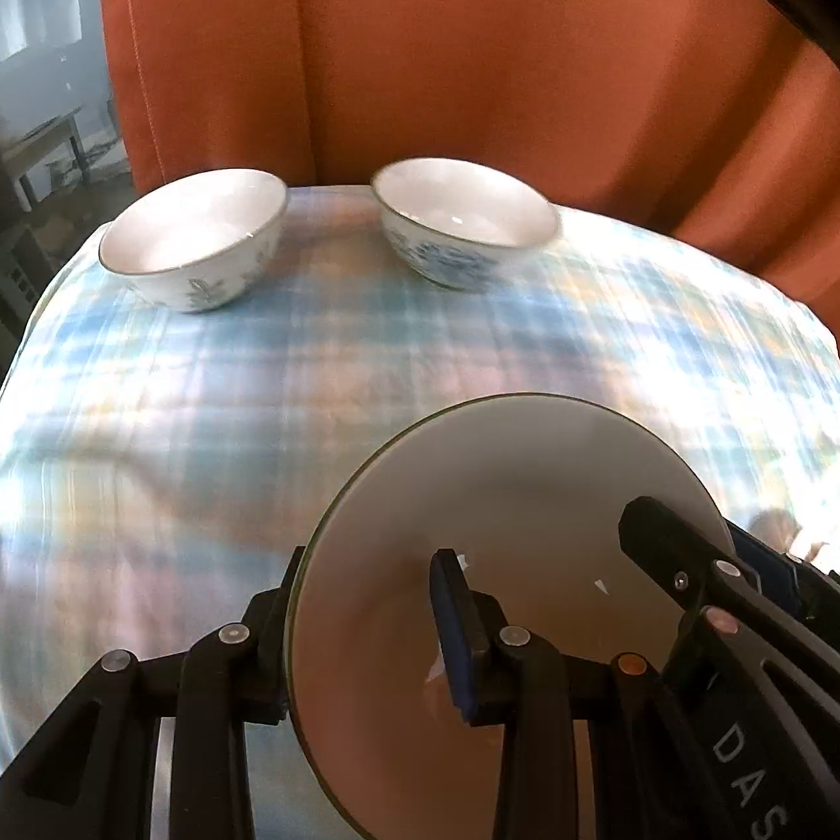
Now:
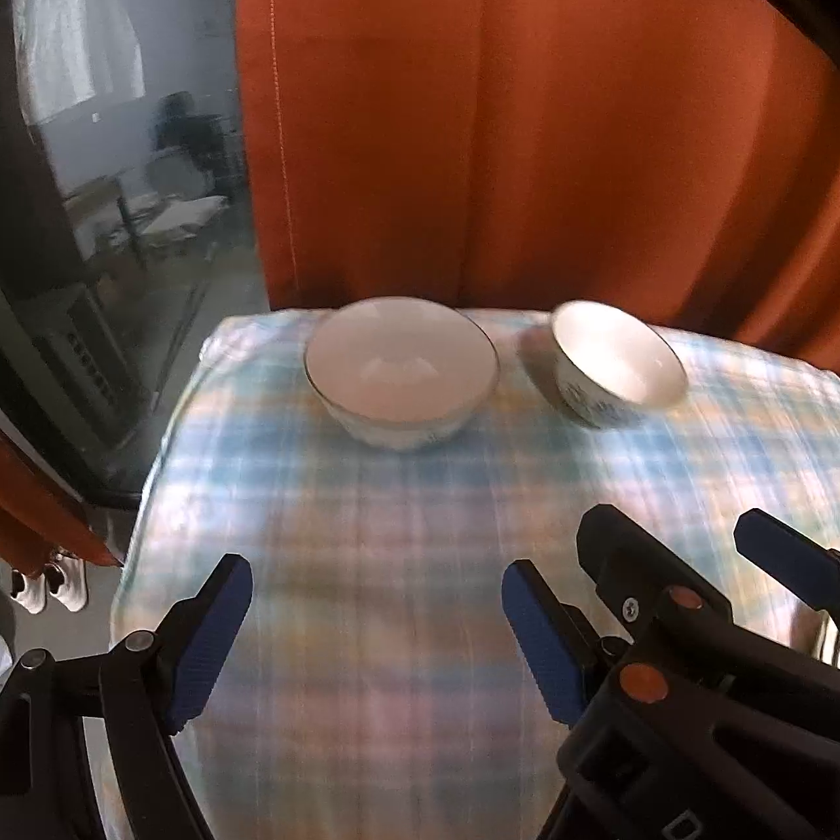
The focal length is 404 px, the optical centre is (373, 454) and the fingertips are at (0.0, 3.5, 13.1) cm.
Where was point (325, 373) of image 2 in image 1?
[114, 246]
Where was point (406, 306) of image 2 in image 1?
[210, 176]
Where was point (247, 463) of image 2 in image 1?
[73, 345]
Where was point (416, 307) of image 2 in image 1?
[222, 175]
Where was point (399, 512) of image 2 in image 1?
[183, 375]
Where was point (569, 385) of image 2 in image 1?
[391, 234]
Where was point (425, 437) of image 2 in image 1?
[189, 285]
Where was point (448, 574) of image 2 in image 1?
[218, 437]
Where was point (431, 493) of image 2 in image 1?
[221, 355]
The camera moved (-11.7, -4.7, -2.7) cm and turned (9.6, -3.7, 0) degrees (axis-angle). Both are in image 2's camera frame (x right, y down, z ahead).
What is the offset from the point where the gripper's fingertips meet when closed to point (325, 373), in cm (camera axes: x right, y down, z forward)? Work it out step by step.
Same point in image 1: (114, 246)
Lens distortion: too large to triangulate
Depth ≈ 25.8 cm
Right of the camera = (x − centre x) × depth / focal length = (325 − 373) × 25.8 / 404 = -3.1 cm
Down from the camera = (y − centre y) × depth / focal length = (373 − 454) × 25.8 / 404 = -5.2 cm
From the fingertips = (right, down, depth) − fingertips = (-3.1, -5.2, 25.8) − (0.0, 3.5, 13.1) = (-3.1, -8.7, 12.7) cm
Between the fingers? no
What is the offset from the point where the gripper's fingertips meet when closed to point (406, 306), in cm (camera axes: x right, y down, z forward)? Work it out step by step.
Same point in image 1: (210, 176)
Lens distortion: too large to triangulate
Depth ≈ 28.5 cm
Right of the camera ≈ 2.4 cm
Down from the camera ≈ -10.9 cm
From the fingertips = (right, down, depth) − fingertips = (2.4, -10.9, 28.5) − (0.0, 3.5, 13.1) = (2.4, -14.4, 15.4) cm
Between the fingers? no
